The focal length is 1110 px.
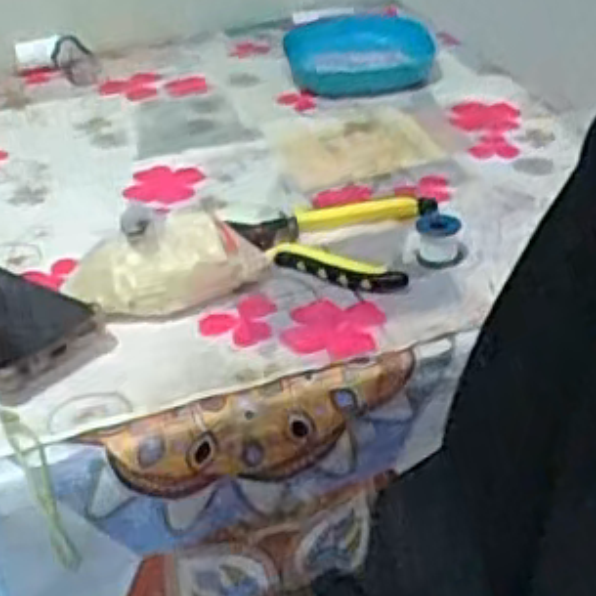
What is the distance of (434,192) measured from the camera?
811 mm

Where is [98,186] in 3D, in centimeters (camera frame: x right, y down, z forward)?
(-15.7, -8.8, 88.2)

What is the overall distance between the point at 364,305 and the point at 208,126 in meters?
0.319

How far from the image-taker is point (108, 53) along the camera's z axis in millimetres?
1070

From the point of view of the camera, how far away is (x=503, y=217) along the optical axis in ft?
2.587

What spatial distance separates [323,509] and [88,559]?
145 mm

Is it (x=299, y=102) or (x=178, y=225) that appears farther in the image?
(x=299, y=102)

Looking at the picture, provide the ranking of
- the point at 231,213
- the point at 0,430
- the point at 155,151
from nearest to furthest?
1. the point at 0,430
2. the point at 231,213
3. the point at 155,151

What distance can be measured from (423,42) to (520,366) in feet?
2.496

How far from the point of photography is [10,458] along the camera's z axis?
0.622 m

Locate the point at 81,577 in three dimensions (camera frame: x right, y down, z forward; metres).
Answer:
(-0.122, 0.157, 0.651)

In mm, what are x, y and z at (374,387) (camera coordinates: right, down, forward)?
(46, 53, 666)

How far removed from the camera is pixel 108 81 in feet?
3.405

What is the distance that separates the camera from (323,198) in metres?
0.820

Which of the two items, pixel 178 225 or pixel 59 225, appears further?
pixel 59 225

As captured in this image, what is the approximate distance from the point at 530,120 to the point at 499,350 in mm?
633

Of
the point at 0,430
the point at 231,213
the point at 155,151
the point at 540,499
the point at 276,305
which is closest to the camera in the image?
the point at 540,499

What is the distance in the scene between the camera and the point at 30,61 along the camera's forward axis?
3.552ft

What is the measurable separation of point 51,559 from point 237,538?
11.2cm

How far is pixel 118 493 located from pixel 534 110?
1.712 ft

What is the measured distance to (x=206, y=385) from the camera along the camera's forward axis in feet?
2.135

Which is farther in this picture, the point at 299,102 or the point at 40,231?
the point at 299,102

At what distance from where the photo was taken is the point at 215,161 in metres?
0.904
